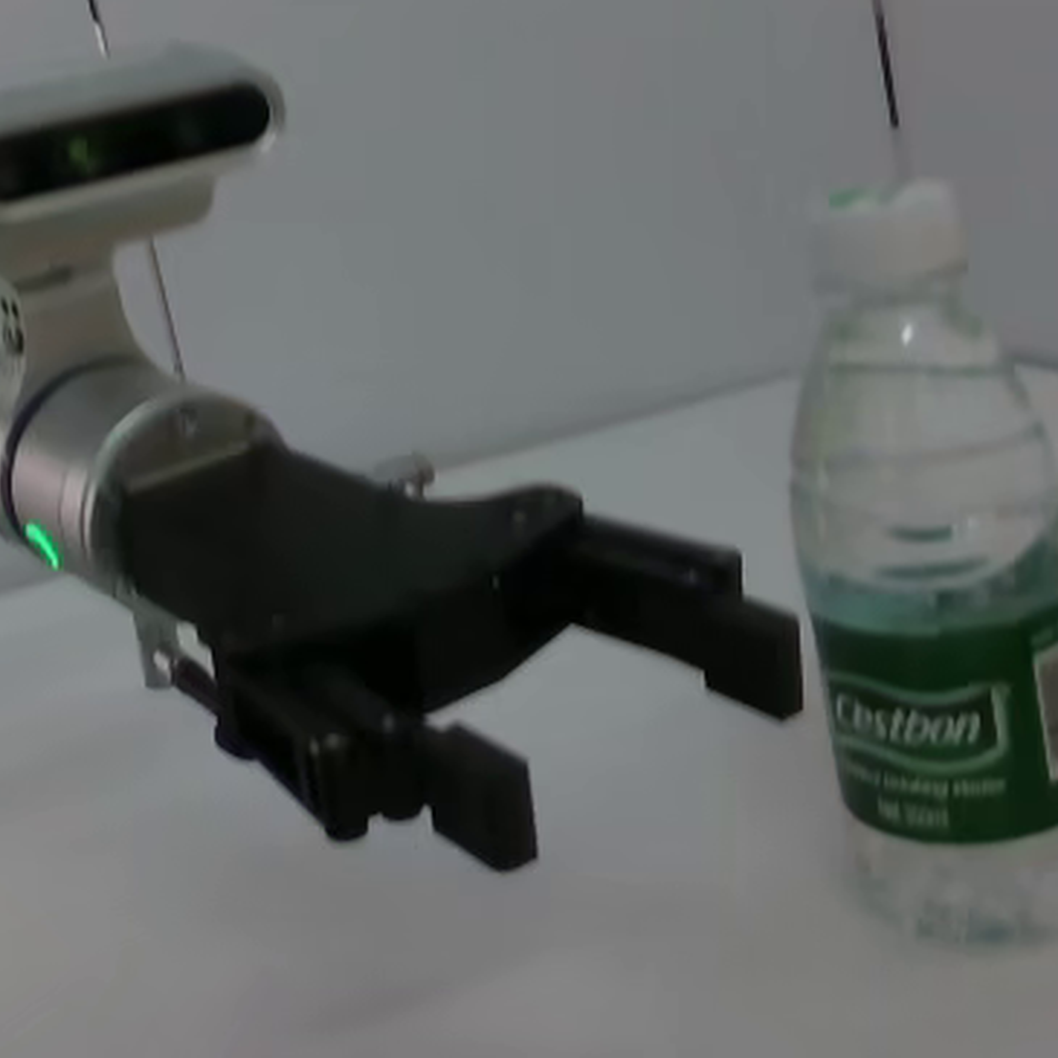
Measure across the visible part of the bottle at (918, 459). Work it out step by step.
True size ≈ 17.5 cm
Edge pixels: (872, 191), (1000, 939)
Size in the image = √((1000 − 872)² + (939 − 191)²) = 759 px
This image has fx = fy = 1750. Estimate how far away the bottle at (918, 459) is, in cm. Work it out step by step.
Distance = focal length × true size / size in the image = 1750 × 17.5 / 759 = 40.3 cm
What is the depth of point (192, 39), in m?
0.837
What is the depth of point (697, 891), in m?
0.462
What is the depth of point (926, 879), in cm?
41.0
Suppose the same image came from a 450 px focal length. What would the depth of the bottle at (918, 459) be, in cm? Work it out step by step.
Distance = focal length × true size / size in the image = 450 × 17.5 / 759 = 10.4 cm
